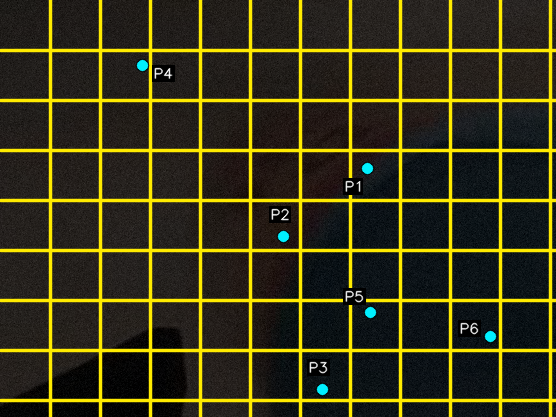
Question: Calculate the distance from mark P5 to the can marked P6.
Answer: 1.8 centimeters

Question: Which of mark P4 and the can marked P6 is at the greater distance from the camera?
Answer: Mark P4

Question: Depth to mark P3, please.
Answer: 11.3 centimeters

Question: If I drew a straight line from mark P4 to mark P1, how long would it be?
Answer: 10.7 centimeters

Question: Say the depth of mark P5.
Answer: 11.1 centimeters

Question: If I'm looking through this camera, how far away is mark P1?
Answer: 10.3 centimeters

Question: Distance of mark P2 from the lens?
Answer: 11.8 centimeters

